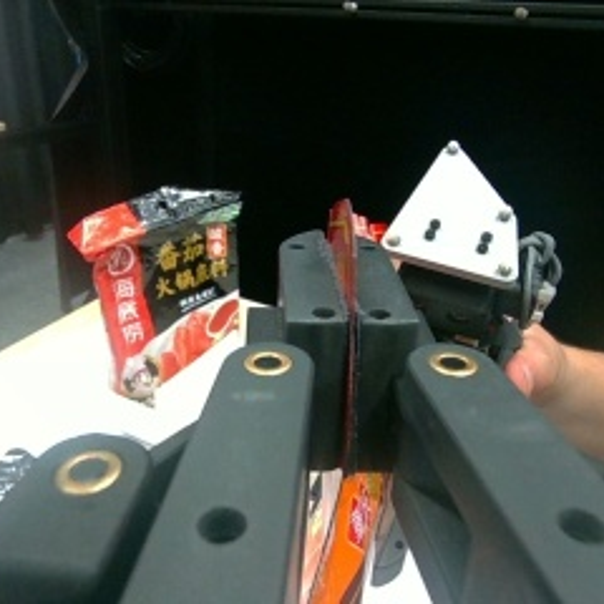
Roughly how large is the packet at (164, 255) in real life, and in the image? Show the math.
True size: about 15.3 cm
Opposite edges: (147, 194), (194, 358)
Size in the image = sqrt((194 - 147)^2 + (358 - 194)^2) = 171 px
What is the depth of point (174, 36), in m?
1.171
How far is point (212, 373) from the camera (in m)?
0.519
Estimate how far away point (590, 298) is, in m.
0.895
